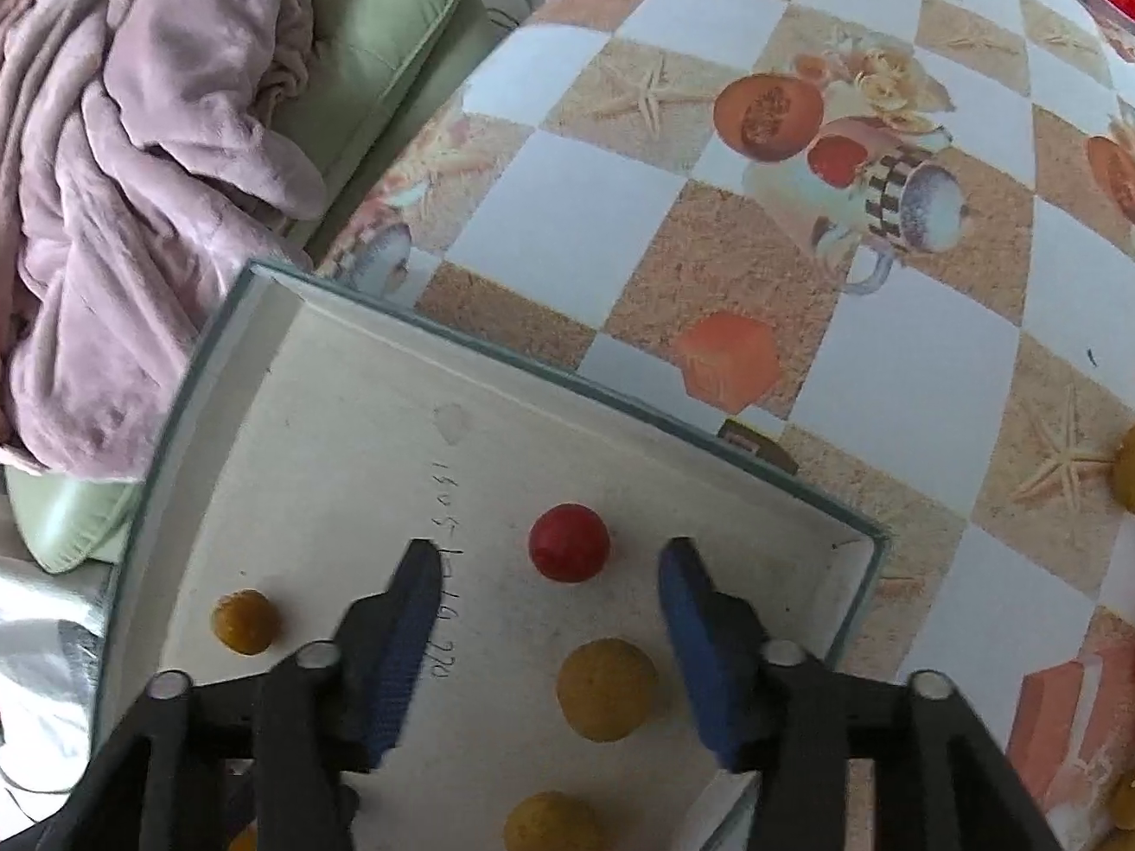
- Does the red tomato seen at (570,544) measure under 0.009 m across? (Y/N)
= N
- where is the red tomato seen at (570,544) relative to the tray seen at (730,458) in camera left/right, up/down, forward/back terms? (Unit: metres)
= 0.033 left, then 0.021 down, then 0.016 forward
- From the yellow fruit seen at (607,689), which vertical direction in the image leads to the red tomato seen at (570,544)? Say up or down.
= up
